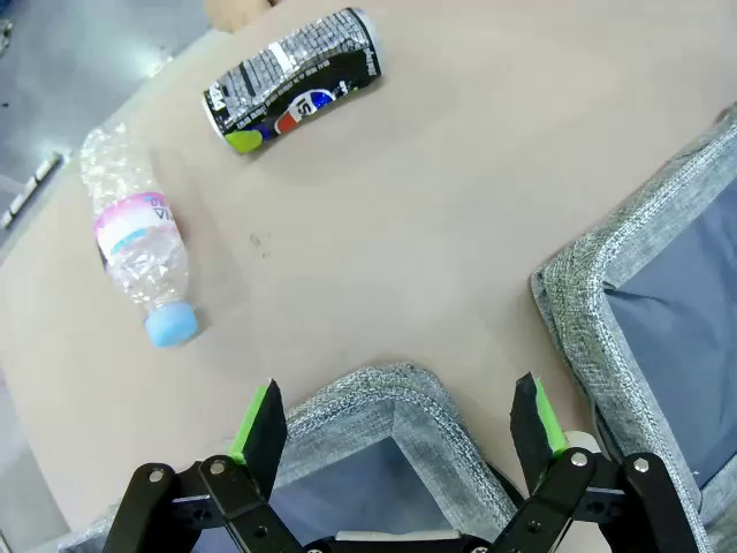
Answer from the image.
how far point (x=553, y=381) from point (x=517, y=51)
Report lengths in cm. 21.8cm or so.
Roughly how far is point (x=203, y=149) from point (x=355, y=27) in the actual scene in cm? 13.9cm
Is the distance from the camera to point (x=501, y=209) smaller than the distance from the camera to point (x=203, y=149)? yes
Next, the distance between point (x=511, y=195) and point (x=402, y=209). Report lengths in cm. ~6.7cm
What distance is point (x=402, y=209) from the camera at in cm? 24.7cm from the camera.
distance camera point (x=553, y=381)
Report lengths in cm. That's 22.2cm.
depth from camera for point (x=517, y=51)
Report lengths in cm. Point (x=517, y=51) sits about 24.5cm away.
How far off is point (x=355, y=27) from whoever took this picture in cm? Point (x=355, y=27) sits about 21.2cm away.
